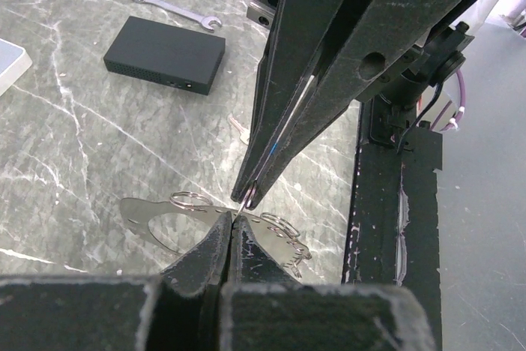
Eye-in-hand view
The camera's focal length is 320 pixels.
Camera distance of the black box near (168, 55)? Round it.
0.48 meters
